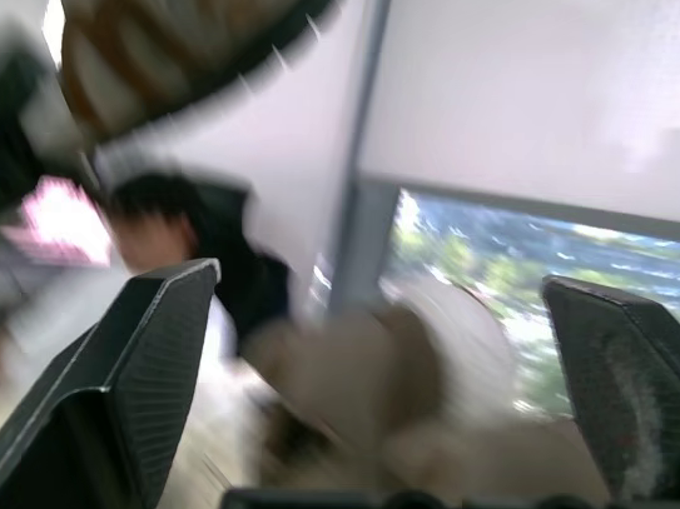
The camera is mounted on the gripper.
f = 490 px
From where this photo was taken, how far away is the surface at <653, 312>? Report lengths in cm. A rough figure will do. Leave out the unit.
7
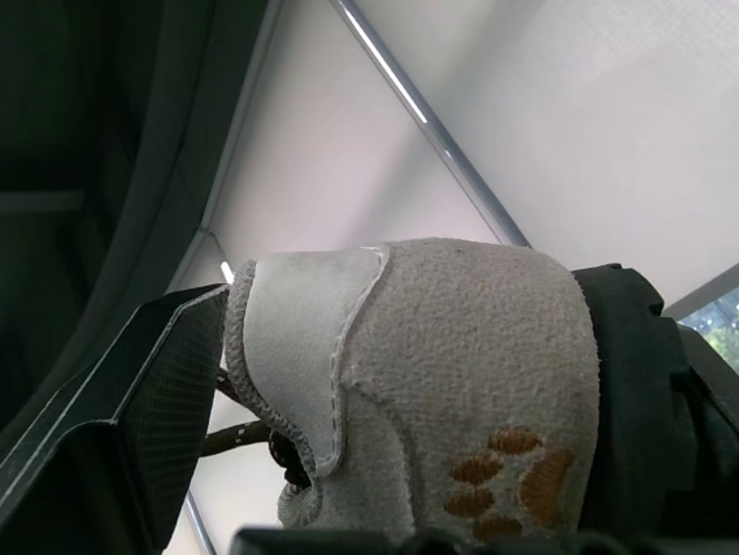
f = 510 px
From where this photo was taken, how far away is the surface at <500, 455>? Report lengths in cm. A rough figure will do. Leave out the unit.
6
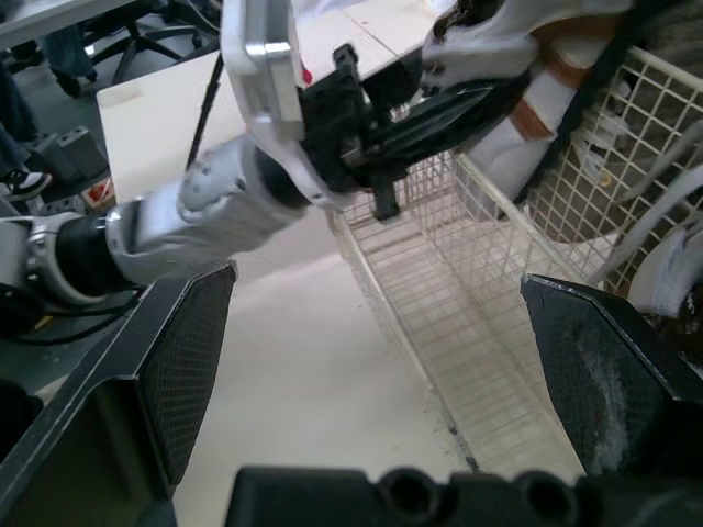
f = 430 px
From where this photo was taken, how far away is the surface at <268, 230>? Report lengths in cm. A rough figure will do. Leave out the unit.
25
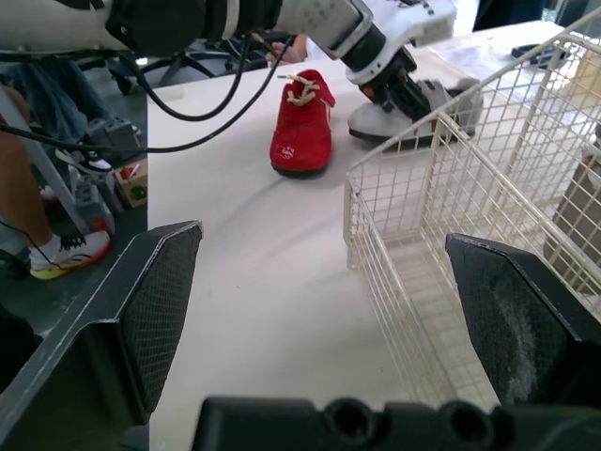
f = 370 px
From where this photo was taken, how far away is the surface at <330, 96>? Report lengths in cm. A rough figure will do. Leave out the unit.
46
